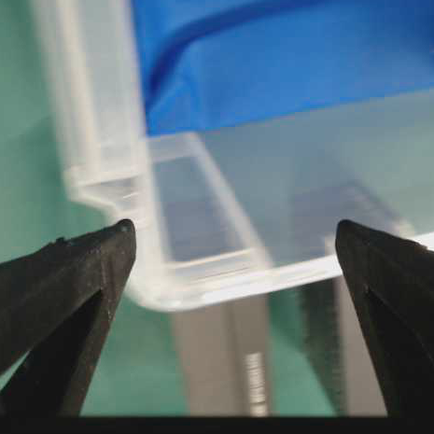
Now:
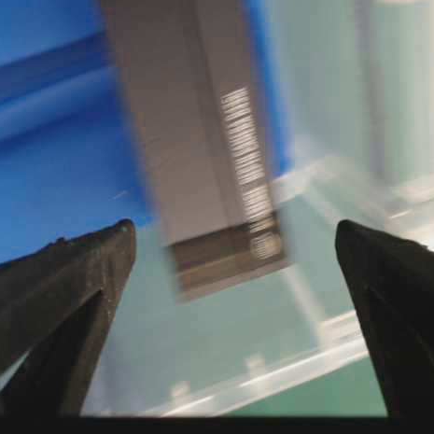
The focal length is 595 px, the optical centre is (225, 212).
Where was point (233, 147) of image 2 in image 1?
out of view
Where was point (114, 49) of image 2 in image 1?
out of view
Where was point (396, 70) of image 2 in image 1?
out of view
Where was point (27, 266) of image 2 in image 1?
on the gripper
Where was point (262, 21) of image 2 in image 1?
out of view
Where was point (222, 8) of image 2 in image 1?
out of view
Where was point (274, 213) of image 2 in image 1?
out of view
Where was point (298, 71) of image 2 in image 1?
out of view
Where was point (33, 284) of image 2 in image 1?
on the gripper
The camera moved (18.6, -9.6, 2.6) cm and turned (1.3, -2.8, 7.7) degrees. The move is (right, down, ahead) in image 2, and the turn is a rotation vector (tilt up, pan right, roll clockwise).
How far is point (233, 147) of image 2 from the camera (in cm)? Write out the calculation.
Match in image 1: out of view, so can't triangulate
Estimated depth ≈ 23.6 cm
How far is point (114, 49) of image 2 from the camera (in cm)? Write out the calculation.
Match in image 1: out of view, so can't triangulate
Estimated depth ≈ 21.2 cm
